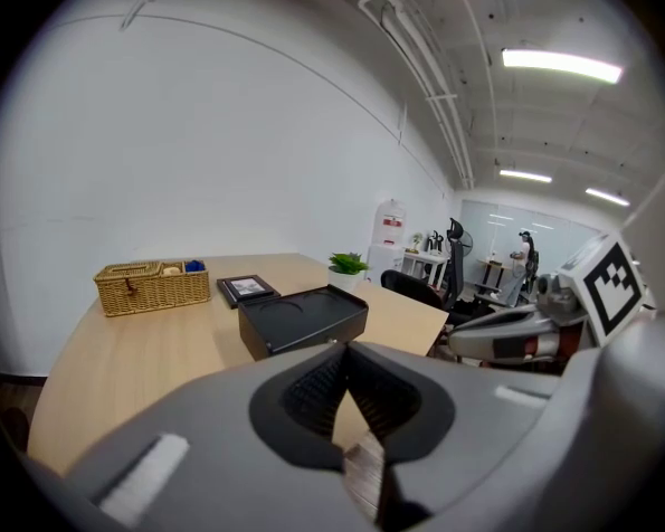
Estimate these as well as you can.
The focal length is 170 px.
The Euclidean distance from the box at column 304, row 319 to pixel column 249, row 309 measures 0.4 ft.
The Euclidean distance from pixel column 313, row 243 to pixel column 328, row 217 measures 0.8 ft.
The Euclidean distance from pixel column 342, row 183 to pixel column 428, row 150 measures 7.3 ft.
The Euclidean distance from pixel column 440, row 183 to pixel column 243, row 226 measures 12.4 ft.
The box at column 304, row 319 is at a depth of 1.0 ft.
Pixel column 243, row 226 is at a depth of 3.0 ft.
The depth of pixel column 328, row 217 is 4.3 ft.
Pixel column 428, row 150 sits 7.4 ft from the camera.
